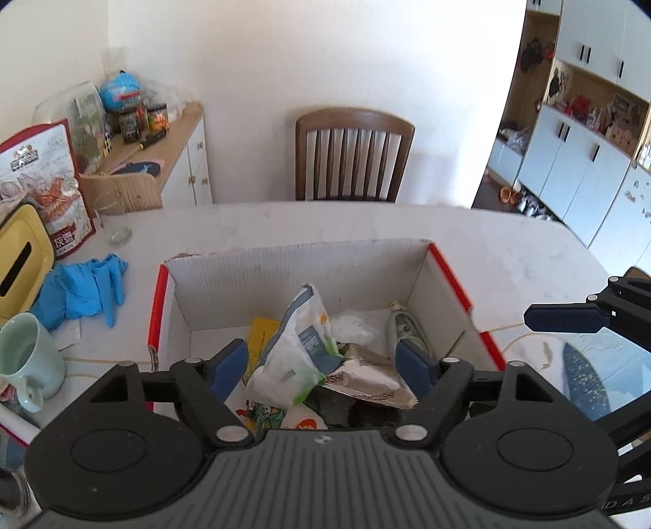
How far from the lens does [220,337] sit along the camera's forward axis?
33.2cm

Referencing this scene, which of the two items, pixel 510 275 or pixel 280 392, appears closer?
pixel 280 392

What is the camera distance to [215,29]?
2.401 feet

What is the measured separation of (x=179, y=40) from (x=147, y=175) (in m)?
0.673

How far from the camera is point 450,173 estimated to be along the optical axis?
1.327 metres

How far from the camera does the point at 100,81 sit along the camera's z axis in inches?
26.03

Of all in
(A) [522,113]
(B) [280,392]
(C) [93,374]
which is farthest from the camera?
(A) [522,113]

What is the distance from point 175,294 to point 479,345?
30.0 centimetres

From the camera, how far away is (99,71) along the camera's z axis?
64.1cm

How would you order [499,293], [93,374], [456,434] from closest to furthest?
[456,434] → [93,374] → [499,293]

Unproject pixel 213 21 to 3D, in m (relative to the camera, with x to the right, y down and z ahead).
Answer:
(-0.363, -0.830, 0.708)

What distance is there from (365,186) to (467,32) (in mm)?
825

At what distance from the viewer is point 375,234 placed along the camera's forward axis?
1.645 ft

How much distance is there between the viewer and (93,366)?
277 millimetres

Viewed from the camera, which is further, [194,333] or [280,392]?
[194,333]

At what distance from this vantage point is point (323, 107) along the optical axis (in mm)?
1022

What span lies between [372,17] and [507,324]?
1060 mm

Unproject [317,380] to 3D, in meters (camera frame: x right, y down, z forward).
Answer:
(-0.003, 0.079, 0.211)

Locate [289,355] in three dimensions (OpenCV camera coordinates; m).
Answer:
(-0.023, 0.058, 0.204)

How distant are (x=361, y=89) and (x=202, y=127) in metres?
0.598

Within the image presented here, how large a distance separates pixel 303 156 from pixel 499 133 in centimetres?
256.4

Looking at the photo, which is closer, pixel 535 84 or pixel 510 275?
pixel 510 275

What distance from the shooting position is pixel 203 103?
916mm
